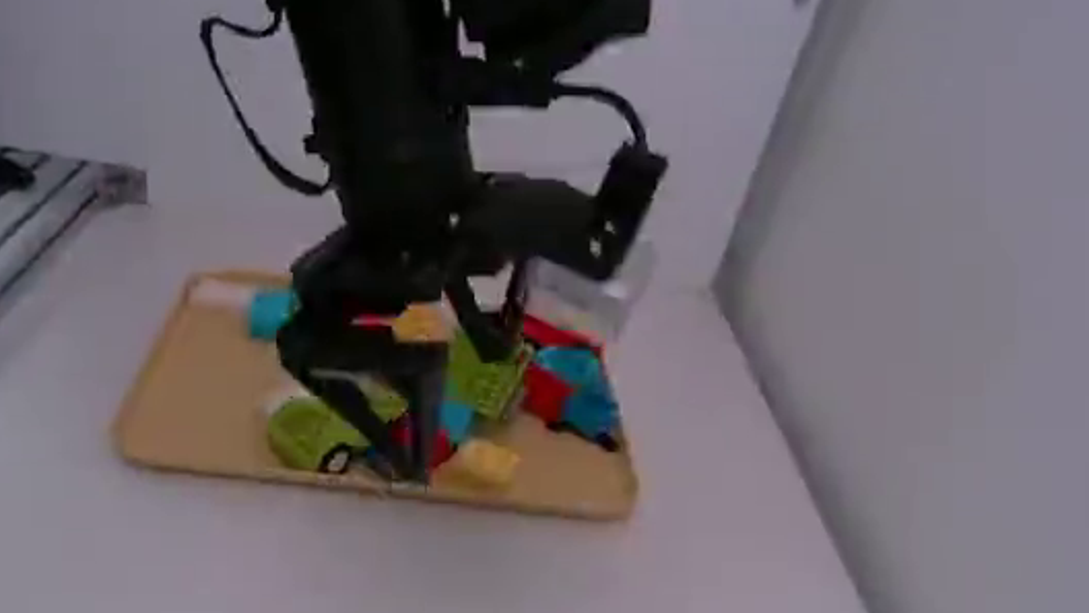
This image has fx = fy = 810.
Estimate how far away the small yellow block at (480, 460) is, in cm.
57.5
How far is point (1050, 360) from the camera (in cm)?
45.6
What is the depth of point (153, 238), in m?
0.796
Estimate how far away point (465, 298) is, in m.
0.407
